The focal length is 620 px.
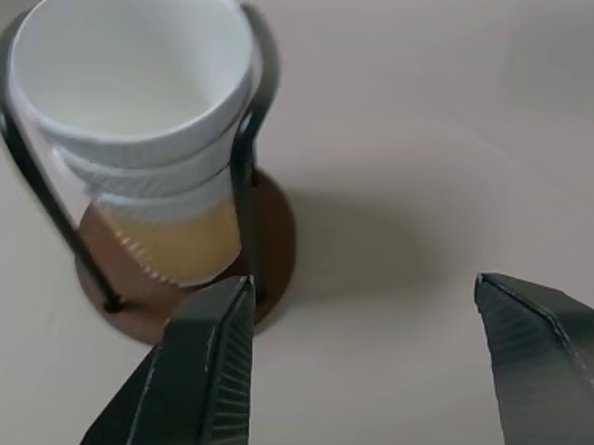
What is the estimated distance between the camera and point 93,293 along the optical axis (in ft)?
0.908

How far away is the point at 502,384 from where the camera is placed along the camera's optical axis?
0.295ft

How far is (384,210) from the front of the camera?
0.299m

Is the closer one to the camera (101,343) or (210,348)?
(210,348)

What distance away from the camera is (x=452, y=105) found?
0.337m

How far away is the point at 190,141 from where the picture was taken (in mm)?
179

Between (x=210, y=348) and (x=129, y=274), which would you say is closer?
(x=210, y=348)

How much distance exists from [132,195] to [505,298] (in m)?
0.137

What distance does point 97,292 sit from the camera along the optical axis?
0.277 metres

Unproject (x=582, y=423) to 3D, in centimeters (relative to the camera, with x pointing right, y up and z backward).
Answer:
(3.1, -2.2, -6.6)

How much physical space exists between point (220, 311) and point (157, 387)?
0.049 feet

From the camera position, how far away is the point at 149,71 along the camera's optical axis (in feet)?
0.659

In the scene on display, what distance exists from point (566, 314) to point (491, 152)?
25.9 centimetres

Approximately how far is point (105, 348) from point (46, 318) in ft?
0.103

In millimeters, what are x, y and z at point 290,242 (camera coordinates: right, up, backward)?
(-3, -9, -290)

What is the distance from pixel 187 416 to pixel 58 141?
13.6 centimetres

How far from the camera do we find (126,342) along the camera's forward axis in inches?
10.58

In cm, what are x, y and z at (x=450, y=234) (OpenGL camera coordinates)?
(7.3, -0.6, -29.3)

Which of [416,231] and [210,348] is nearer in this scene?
[210,348]

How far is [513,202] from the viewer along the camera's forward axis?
0.305m

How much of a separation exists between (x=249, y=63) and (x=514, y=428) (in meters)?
0.135
